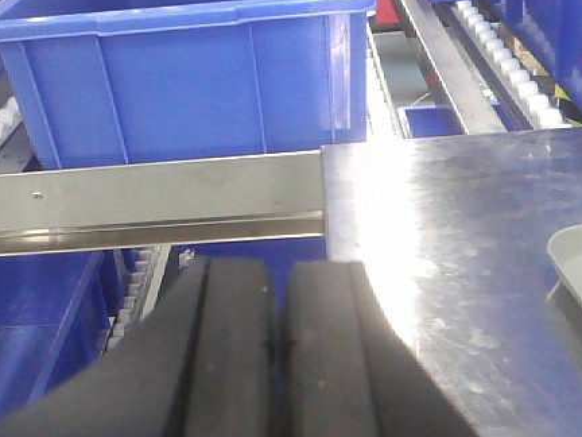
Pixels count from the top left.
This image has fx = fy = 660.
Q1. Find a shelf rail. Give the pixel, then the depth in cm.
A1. column 113, row 202, 64.8 cm

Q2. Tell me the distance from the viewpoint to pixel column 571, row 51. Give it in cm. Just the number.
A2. 68.1

